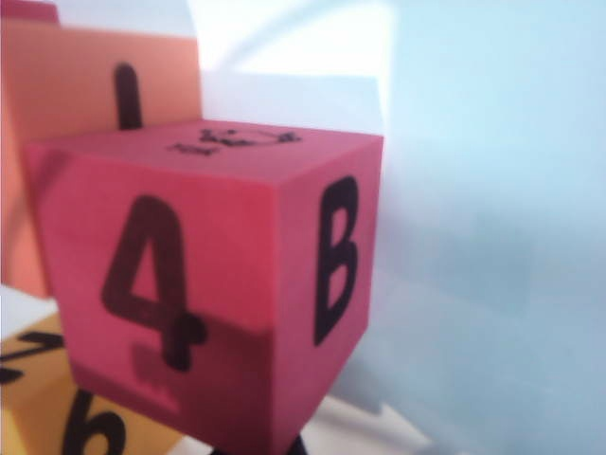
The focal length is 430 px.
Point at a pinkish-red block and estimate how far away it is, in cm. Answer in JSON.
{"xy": [209, 245], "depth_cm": 6.3}
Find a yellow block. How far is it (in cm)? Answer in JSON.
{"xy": [51, 417], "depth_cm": 11.9}
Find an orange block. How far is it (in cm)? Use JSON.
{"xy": [72, 81], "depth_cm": 8.0}
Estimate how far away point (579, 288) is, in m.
0.089
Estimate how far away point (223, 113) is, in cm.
11.4
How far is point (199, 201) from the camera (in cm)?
6.1
